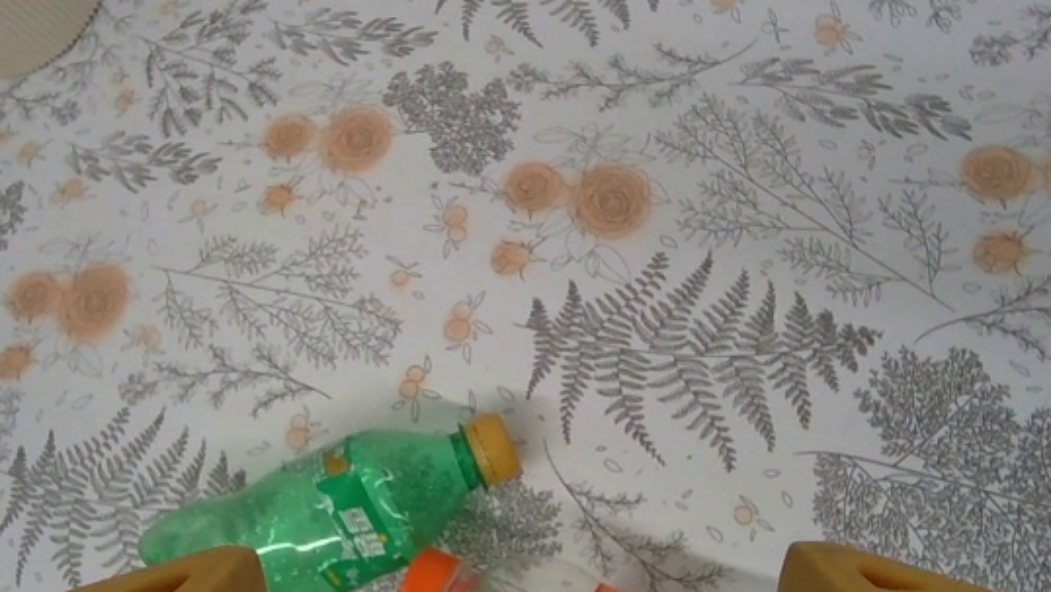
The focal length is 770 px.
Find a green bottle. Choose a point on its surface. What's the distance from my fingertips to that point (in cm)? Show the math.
Where the fingertips would meet: at (522, 583), depth: about 9.4 cm
Green bottle: at (331, 530), depth: about 30.3 cm
Ahead = object depth - fingertip depth = 30.3 - 9.4 = 20.9 cm
Right of the fingertips: about -7.4 cm
Down from the fingertips: about 5.6 cm
Distance = sqrt(ahead^2 + right^2 + down^2) = sqrt(20.9^2 + (-7.4)^2 + 5.6^2) = 22.9 cm
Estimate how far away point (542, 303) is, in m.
0.374
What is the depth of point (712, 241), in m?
0.366
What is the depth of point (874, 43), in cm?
37.9
